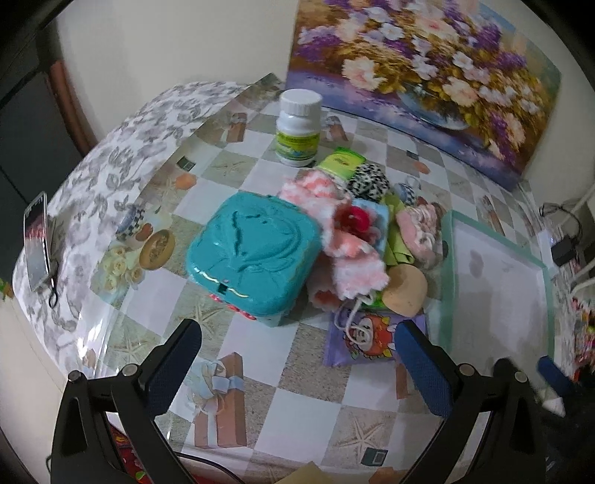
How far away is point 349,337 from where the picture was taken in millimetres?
186

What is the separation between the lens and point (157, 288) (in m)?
0.21

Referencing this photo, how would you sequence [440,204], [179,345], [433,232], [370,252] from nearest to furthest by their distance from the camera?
[179,345] → [370,252] → [433,232] → [440,204]

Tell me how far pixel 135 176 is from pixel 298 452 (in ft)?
1.40

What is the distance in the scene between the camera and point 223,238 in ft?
0.48

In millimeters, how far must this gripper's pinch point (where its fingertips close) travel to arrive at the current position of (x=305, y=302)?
92

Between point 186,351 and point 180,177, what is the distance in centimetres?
26.3

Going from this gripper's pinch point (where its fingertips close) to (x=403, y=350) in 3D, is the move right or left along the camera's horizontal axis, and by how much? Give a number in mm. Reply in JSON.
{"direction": "right", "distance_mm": 52}

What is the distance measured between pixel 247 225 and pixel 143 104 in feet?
2.87

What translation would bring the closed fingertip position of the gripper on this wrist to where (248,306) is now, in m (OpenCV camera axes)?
(-0.029, -0.005, 0.002)

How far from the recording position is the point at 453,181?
0.33 meters

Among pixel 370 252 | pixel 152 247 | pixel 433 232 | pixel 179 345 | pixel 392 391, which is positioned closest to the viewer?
pixel 179 345

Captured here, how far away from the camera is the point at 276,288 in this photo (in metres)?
0.14

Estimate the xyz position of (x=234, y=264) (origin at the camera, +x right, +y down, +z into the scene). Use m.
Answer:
(-0.038, 0.006, 0.139)

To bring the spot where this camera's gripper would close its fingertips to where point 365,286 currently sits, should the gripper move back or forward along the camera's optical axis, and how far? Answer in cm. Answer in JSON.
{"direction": "forward", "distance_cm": 3.5}

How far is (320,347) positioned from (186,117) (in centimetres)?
47.6

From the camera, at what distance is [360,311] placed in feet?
0.69

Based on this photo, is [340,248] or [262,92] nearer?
[340,248]

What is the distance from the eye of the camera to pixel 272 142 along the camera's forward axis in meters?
0.33

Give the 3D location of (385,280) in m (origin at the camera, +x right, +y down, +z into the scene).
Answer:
(0.066, 0.018, 0.160)

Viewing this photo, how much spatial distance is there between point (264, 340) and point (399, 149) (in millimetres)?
380

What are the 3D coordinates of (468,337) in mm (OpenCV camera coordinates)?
(208, 98, 207)

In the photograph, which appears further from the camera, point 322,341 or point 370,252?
point 322,341

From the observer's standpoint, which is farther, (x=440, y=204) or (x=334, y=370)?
(x=440, y=204)

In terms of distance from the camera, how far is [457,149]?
0.36 meters

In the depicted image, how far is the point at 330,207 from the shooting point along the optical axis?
15.4cm

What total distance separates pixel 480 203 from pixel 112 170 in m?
0.68
